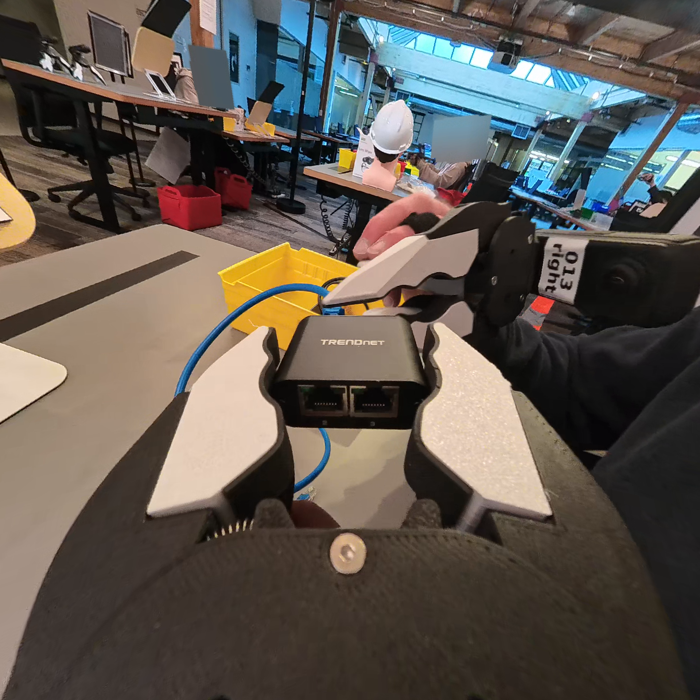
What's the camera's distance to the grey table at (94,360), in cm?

39.8 centimeters

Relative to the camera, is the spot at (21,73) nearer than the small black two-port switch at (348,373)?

No

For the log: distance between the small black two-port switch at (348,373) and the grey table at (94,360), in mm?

459 millimeters

